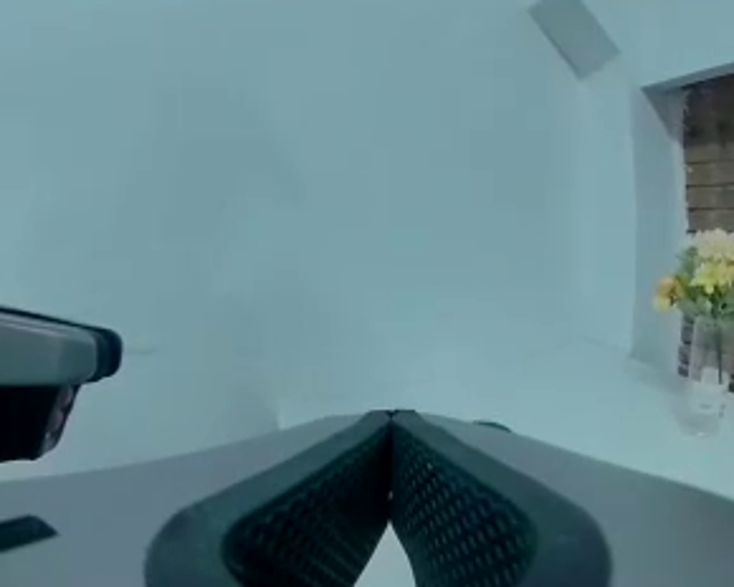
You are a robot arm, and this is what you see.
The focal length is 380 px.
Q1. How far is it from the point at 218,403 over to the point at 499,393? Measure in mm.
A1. ~532 millimeters

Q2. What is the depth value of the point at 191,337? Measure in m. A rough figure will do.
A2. ~0.67 meters

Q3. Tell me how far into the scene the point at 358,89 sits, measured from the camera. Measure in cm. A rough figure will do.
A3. ~66 centimeters

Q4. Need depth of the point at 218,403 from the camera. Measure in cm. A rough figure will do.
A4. ~71 centimeters

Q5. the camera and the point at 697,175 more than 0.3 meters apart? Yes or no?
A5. yes

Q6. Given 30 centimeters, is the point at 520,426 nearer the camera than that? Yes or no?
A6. no

